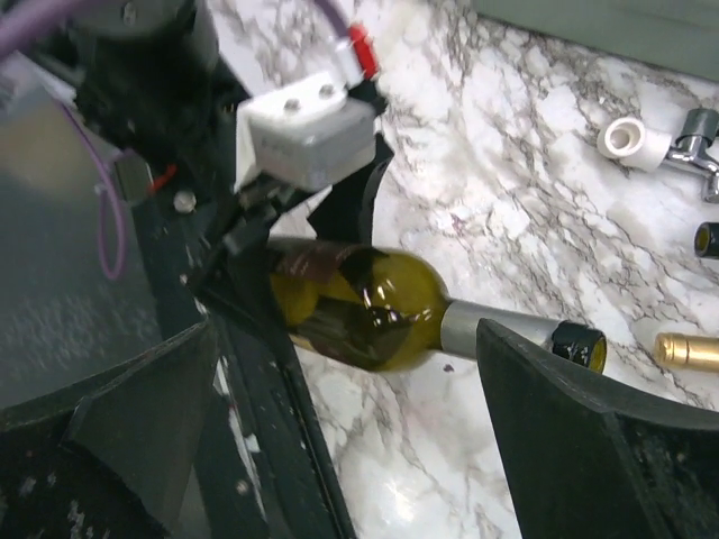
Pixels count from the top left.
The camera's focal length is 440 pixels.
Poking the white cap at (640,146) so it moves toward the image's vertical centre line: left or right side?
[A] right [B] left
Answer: A
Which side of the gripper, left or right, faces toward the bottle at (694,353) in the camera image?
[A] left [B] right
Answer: B
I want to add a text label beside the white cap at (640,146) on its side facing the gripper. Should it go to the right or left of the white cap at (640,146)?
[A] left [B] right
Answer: A
